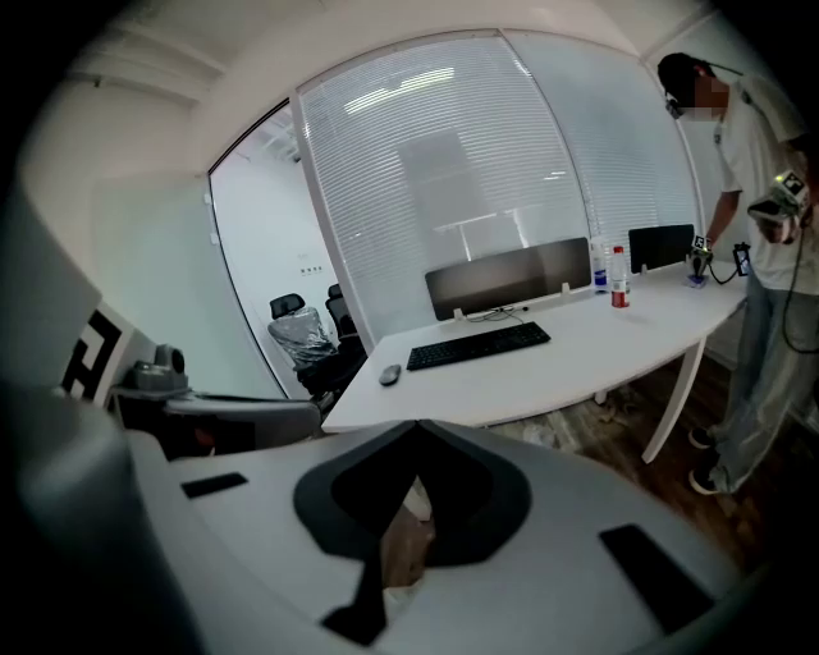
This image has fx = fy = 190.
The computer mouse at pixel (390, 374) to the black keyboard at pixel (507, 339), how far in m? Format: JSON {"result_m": 0.376}
